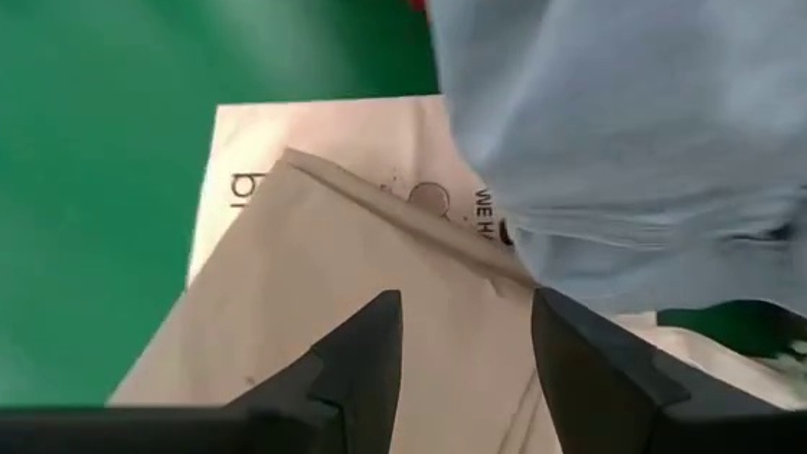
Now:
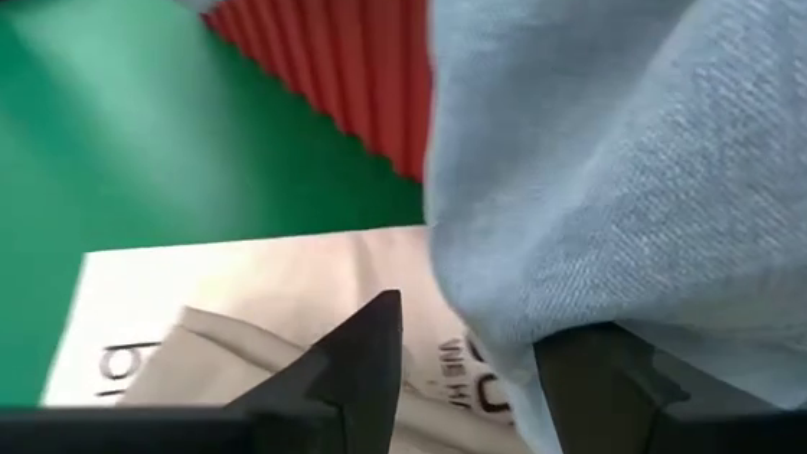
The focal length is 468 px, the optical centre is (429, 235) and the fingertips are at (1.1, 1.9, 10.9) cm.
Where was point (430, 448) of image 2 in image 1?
[451, 255]
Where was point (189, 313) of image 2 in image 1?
[290, 152]
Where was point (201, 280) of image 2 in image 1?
[300, 129]
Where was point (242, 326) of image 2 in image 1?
[328, 164]
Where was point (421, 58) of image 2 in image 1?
out of view
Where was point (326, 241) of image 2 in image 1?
[393, 104]
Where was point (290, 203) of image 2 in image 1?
[368, 68]
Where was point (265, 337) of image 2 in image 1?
[344, 172]
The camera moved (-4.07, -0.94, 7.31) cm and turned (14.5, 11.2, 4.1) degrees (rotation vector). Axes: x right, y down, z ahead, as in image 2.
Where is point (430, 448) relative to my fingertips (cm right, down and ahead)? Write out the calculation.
In image 1: (451, 255)
Lens distortion: small
With the camera's turn undone = (451, 255) rotated by (-14.5, -11.2, -4.1) degrees = (363, 380)
Parallax in y = 380 − 448 = -68 px
Pixels from centre = 380 − 235 = 145 px
Depth = (focal length × move down − pixels from centre × move ahead) ÷ parallax = (468 × (-0.94) − 145 × 7.31) ÷ (-68) = (-439.92 − 1059.95) ÷ (-68) = -1499.87 ÷ (-68) = 22.1 cm
Right of the camera = (x − centre x) × depth ÷ focal length = (430 − 429) × 22.1 ÷ 468 = 0.0 cm
Down from the camera = (y − centre y) × depth ÷ focal length = (448 − 235) × 22.1 ÷ 468 = 10.1 cm
Offset = (right, down, depth) − fingertips = (0.0, 10.1, 22.1) − (1.1, 1.9, 10.9) = (-1.1, 8.2, 11.2) cm
Is that point where the fingertips would close? no
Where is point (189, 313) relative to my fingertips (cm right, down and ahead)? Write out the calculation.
In image 1: (290, 152)
Lens distortion: small
With the camera's turn undone = (290, 152) rotated by (-14.5, -11.2, -4.1) degrees = (183, 284)
Parallax in y = 284 − 313 = -29 px
Pixels from centre = 284 − 235 = 49 px
Depth = (focal length × move down − pixels from centre × move ahead) ÷ parallax = (468 × (-0.94) − 49 × 7.31) ÷ (-29) = (-439.92 − 358.19) ÷ (-29) = -798.11 ÷ (-29) = 27.5 cm
Right of the camera = (x − centre x) × depth ÷ focal length = (189 − 429) × 27.5 ÷ 468 = -14.1 cm
Down from the camera = (y − centre y) × depth ÷ focal length = (313 − 235) × 27.5 ÷ 468 = 4.6 cm
Offset = (right, down, depth) − fingertips = (-14.1, 4.6, 27.5) − (1.1, 1.9, 10.9) = (-15.2, 2.7, 16.6) cm
Is that point where the fingertips would close? no
